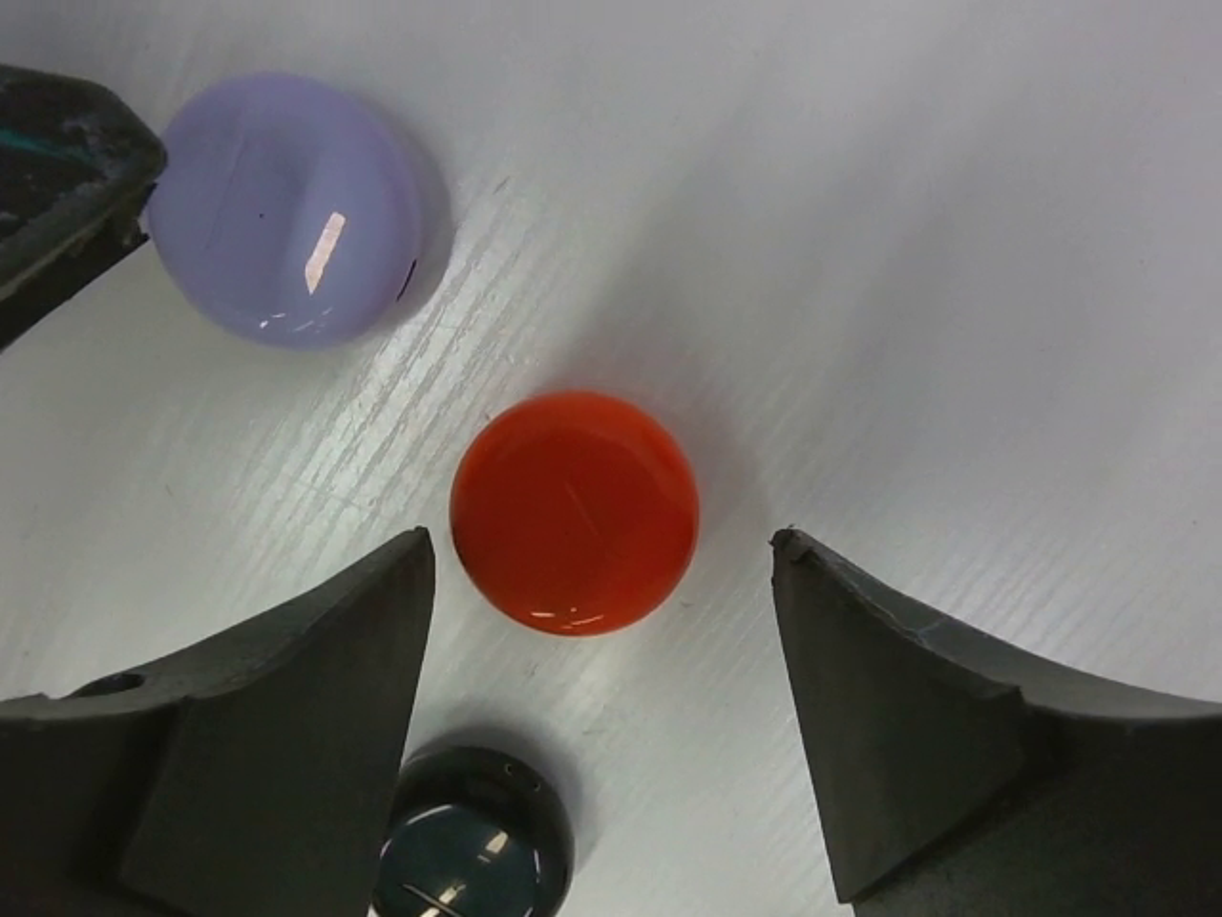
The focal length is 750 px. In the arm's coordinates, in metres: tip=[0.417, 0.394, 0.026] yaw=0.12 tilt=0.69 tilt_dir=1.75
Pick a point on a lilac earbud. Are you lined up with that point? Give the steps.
Lilac earbud: pixel (287, 230)
Going straight down, the gripper lands at: (601, 545)
Error right in the image ≈ -0.054 m
Error up in the image ≈ 0.060 m
Image right, in the arm's axes = (cos(yaw), sin(yaw)) = (cos(0.12), sin(0.12)) = (0.993, 0.120)
Image up, in the arm's axes = (-sin(yaw), cos(yaw)) = (-0.120, 0.993)
Move = error right × image right + error up × image up = -0.054 × (0.993, 0.120) + 0.060 × (-0.120, 0.993) = (-0.061, 0.053) m
New position = tip + move = (0.417, 0.394) + (-0.061, 0.053) = (0.356, 0.447) m
Distance to move = √((-0.061)² + 0.053²) = 0.081 m
Lined up (within 0.02 m)? 0.081 ≥ 0.02, so no
